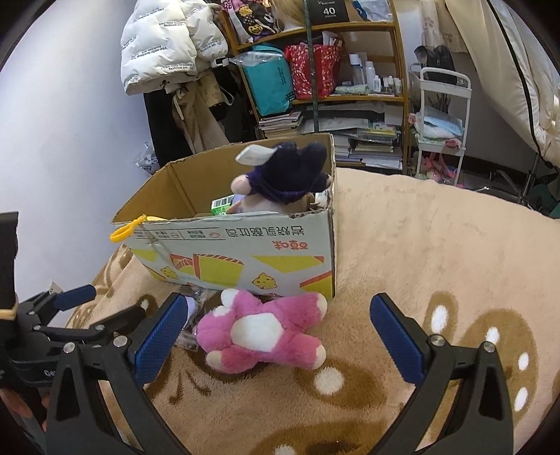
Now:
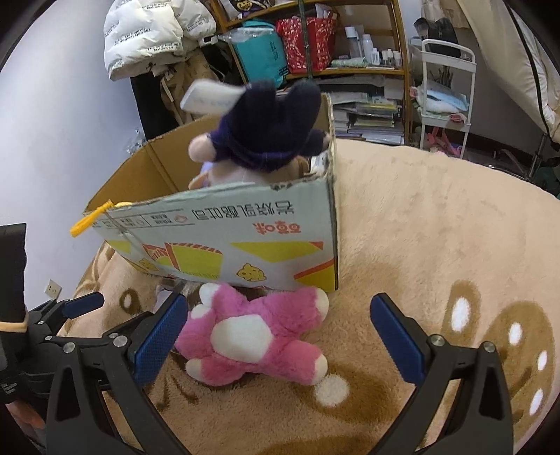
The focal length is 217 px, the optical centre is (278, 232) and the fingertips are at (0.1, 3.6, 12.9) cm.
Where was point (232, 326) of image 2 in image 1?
[250, 322]
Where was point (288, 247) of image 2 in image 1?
[297, 260]
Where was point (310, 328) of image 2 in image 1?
[312, 324]
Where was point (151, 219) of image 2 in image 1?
[186, 233]
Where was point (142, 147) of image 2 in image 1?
[161, 165]
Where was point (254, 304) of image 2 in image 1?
[267, 305]
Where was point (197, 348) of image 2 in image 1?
[218, 341]
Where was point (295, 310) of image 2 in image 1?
[301, 308]
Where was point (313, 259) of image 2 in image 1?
[315, 270]
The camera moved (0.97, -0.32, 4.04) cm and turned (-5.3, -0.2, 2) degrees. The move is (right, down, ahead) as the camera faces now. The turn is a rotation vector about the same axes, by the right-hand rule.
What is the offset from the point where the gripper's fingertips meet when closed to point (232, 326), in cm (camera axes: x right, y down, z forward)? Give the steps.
Same point in image 1: (250, 322)
Lens distortion: small
Without the rotation = (250, 322) rotated by (5.3, 0.2, -2) degrees = (254, 300)
Shift in y = 300 − 326 = -26 px
Pixels from centre = 300 − 232 = 68 px
Depth = (focal length × move down − pixels from centre × move ahead) / shift = (217 × (-0.32) − 68 × 4.04) / (-26) = (-69.44 − 274.72) / (-26) = -344.16 / (-26) = 13.2 cm
Right of the camera ≈ -3.1 cm
Down from the camera ≈ 6.3 cm
Offset = (right, down, depth) − fingertips = (-3.1, 6.3, 13.2) − (0.1, 3.6, 12.9) = (-3.2, 2.7, 0.3) cm
If I closed now, would that point be between the fingertips? no
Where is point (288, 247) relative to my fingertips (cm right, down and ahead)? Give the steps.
Same point in image 1: (297, 260)
Lens distortion: small
Without the rotation = (297, 260) rotated by (5.3, 0.2, -2) degrees = (298, 239)
Shift in x = 298 − 288 = 10 px
Pixels from centre = 298 − 278 = 20 px
Depth = (focal length × move right − pixels from centre × move ahead) / shift = (217 × 0.97 − 20 × 4.04) / 10 = (210.49 − 80.8) / 10 = 129.69 / 10 = 13.0 cm
Right of the camera = (x − centre x) × depth / focal length = (288 − 278) × 13.0 / 217 = 0.6 cm
Down from the camera = (y − centre y) × depth / focal length = (247 − 232) × 13.0 / 217 = 0.9 cm
Offset = (right, down, depth) − fingertips = (0.6, 0.9, 13.0) − (0.1, 3.6, 12.9) = (0.5, -2.7, 0.1) cm
If I closed now, would that point be between the fingertips? no
